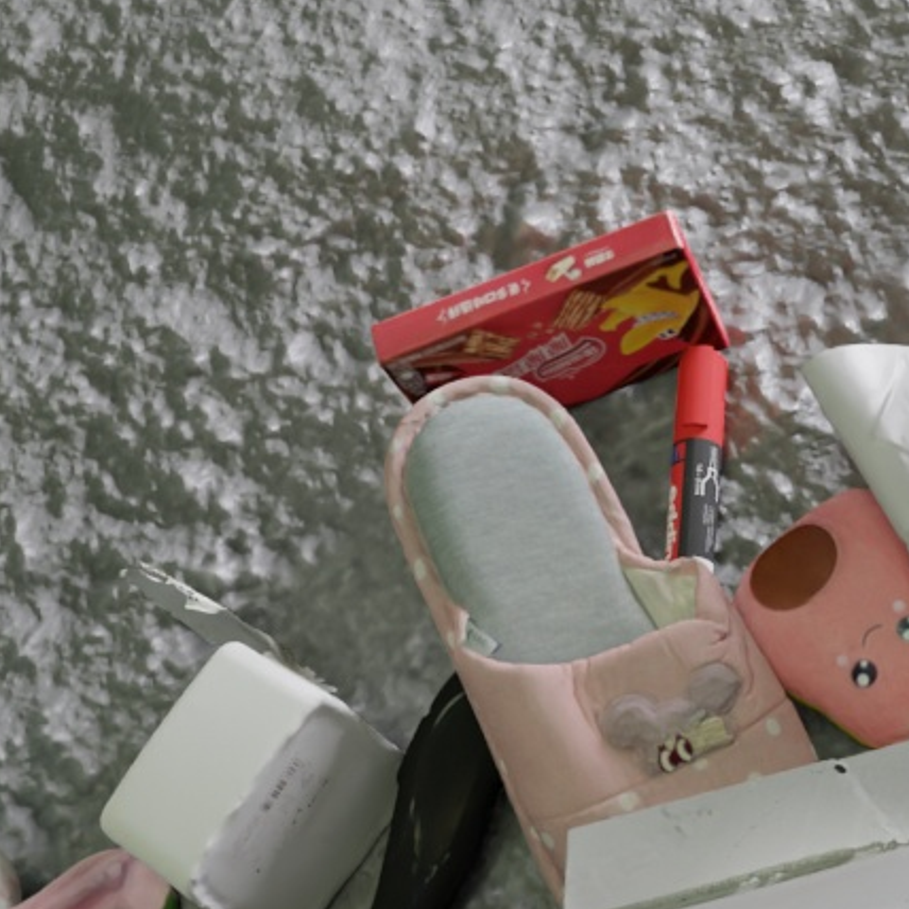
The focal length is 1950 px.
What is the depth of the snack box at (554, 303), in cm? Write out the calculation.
Edges: (400, 390), (703, 275)
Actual size ≈ 13.6 cm
Size in pixels = √((703 - 400)² + (390 - 275)²) = 324 px
Distance from the camera = focal length · actual size / size in pixels = 1950 · 13.6 / 324 = 81.9 cm
